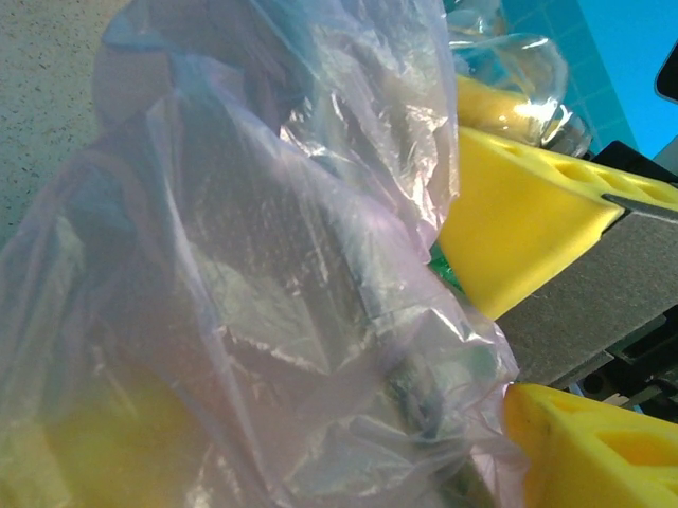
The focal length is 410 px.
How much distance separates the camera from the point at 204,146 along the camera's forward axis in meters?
0.065

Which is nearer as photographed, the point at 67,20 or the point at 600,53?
the point at 67,20

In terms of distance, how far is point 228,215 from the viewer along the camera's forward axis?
65 millimetres

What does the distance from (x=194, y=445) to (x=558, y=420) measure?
0.199 feet

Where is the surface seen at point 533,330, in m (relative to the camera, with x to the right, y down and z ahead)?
(0.043, 0.017, 0.091)

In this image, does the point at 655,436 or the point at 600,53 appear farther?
the point at 600,53

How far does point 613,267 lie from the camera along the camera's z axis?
0.080 metres

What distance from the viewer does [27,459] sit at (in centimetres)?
6.0

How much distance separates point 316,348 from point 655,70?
52.4cm

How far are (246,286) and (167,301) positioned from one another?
0.012 metres

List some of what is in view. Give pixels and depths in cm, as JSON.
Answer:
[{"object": "crinkly lavender bag", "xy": [266, 264], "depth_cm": 6.5}]

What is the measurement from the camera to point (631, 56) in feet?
1.397

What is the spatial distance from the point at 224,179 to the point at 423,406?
1.92 inches

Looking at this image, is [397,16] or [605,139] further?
[605,139]

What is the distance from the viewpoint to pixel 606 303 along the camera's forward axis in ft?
0.284

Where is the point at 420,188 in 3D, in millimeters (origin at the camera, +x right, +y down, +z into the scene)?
(15, -12, 78)

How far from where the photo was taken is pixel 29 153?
0.306m

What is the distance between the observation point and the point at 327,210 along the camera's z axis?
0.064 m
